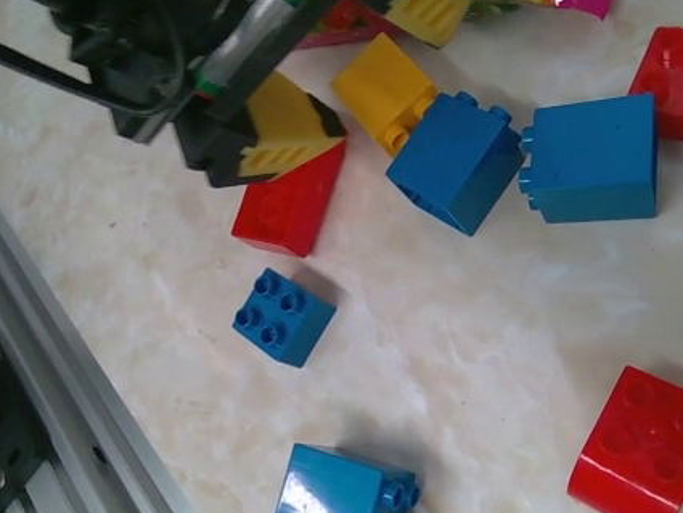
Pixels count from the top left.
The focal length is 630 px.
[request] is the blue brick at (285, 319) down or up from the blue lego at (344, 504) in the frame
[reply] up
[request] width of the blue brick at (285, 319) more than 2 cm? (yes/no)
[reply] yes
